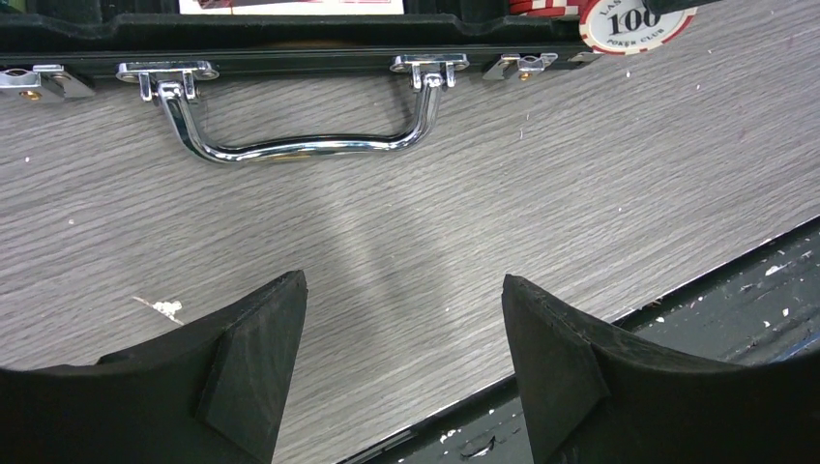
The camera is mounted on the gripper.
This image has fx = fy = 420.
What's the sideways correction so the jaws line up with the case handle at (166, 79)? Reply in plain English.
Close to 8.8 centimeters left.

How far does the TCP still need to travel forward to reach the level of the case handle at (166, 79)? Reply in plain English.
The case handle at (166, 79) is 6.3 centimeters ahead.

From the wrist camera, does the white chip at (622, 29) show up left or right of the gripper? Reply in plain English.
I'm going with right.

how far in front of the tool tip is the white chip at (622, 29), along the approach
Reply in plain English.
8.5 centimeters from the fingertips.

